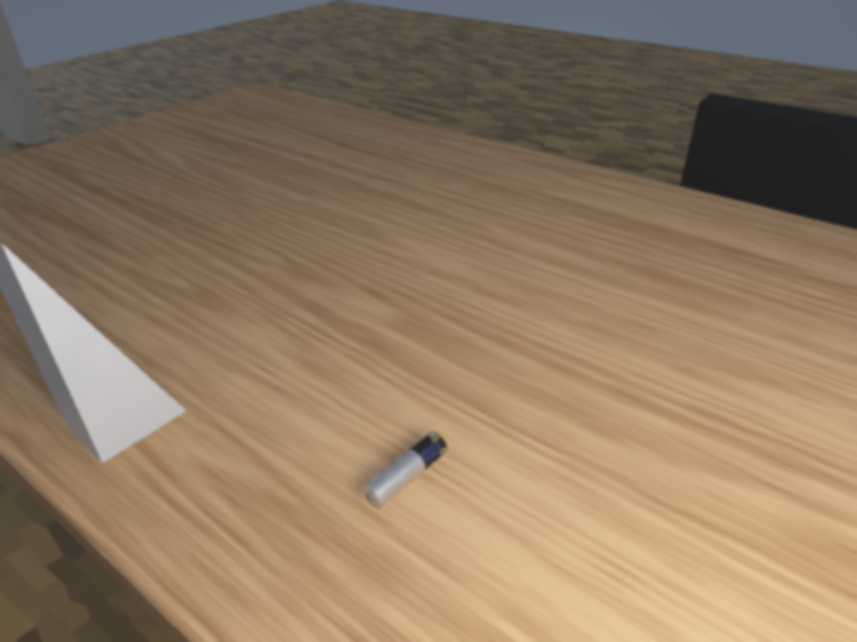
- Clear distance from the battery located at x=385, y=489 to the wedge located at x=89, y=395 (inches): 6.5 inches
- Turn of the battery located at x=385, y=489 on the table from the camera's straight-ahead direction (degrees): 44 deg
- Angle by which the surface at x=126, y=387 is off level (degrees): 90 deg
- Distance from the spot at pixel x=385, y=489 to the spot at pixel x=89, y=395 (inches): 8.1 inches
